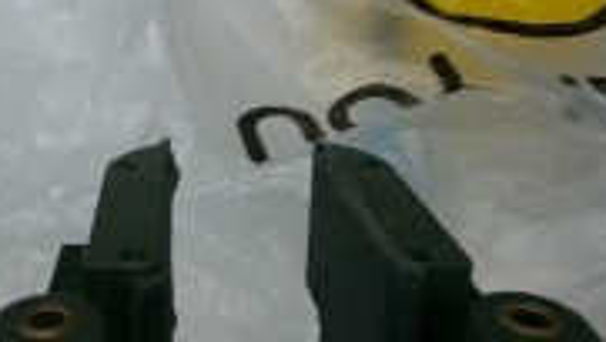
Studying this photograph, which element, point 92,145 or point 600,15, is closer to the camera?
point 92,145

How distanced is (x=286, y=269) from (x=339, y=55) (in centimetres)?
9.0

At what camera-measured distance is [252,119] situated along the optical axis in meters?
0.255

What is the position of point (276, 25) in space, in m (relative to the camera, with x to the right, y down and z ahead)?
(-0.011, -0.056, 0.281)

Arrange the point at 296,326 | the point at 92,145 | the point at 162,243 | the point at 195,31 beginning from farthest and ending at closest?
the point at 195,31
the point at 92,145
the point at 296,326
the point at 162,243

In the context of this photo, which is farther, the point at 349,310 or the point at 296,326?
the point at 296,326

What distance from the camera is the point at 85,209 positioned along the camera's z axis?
0.754ft

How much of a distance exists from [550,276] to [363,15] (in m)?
0.116

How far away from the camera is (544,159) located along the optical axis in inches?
9.73

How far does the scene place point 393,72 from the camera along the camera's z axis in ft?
0.883

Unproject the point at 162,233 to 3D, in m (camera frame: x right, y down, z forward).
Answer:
(-0.016, 0.007, 0.082)

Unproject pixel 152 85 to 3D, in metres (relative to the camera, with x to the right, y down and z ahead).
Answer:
(-0.055, -0.031, 0.259)

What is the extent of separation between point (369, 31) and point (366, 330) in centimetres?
20.5

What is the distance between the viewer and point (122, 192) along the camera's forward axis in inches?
3.60

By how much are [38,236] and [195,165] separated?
0.185ft

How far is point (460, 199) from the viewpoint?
0.239 metres

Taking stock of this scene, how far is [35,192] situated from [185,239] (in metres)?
0.055

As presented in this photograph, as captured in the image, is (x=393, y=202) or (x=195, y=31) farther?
(x=195, y=31)

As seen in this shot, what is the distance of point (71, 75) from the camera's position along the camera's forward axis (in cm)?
26.4

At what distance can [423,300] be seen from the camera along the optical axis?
0.079 metres

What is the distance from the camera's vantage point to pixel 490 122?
0.254m

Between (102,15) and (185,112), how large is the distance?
6.3cm

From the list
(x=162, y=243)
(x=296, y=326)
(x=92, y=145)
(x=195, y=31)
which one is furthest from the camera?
(x=195, y=31)
